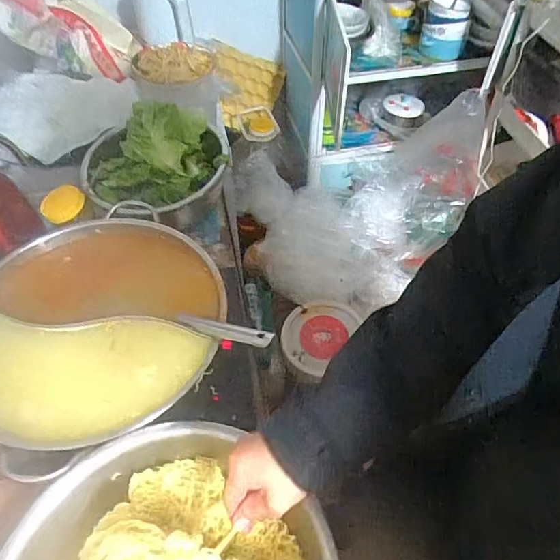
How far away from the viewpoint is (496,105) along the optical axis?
127.0 cm

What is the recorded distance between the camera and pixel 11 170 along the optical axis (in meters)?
0.96

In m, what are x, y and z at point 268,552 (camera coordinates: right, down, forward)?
(-0.012, 0.311, 0.556)

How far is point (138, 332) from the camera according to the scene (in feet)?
2.11

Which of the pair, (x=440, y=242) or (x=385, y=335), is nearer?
(x=385, y=335)

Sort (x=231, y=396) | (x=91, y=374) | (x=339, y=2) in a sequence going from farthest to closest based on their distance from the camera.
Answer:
1. (x=339, y=2)
2. (x=231, y=396)
3. (x=91, y=374)

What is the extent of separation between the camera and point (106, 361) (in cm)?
62.4

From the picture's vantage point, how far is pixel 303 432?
1.403 feet

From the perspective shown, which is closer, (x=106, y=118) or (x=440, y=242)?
(x=106, y=118)

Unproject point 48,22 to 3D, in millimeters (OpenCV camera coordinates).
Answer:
(-486, -542, 971)

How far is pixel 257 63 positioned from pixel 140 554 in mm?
1395

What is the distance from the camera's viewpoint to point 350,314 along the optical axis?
137.5 cm

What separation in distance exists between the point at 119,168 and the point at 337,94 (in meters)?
0.68

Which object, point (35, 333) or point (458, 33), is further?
point (458, 33)

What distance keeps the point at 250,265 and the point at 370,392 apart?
0.97 metres

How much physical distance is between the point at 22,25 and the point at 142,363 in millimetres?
817

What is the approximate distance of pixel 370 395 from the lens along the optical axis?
42.1 centimetres

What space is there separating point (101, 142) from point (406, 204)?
962mm

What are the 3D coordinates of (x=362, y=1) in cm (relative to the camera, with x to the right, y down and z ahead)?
(22.6, -76.4, 120.6)

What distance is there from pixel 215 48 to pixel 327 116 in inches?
15.91

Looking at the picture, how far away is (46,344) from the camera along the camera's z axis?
24.80 inches

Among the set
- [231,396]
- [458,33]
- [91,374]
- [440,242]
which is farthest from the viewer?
[440,242]

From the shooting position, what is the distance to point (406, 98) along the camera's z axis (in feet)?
5.12
